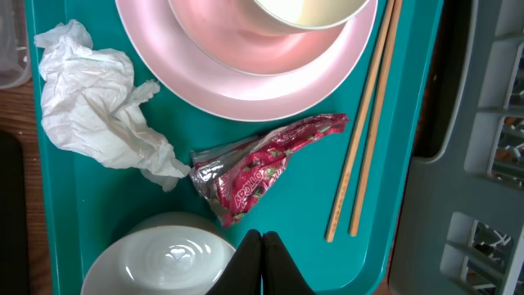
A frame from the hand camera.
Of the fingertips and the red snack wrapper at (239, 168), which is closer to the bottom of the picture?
The fingertips.
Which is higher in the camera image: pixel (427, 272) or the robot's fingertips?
The robot's fingertips.
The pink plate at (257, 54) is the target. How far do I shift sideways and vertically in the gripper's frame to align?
Left 0.1in, up 1.9in.
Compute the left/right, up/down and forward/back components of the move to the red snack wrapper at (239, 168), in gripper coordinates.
Left 0.6in, down 0.9in, forward 3.7in.
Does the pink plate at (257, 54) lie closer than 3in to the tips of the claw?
No.
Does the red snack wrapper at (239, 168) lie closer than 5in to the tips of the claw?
Yes.
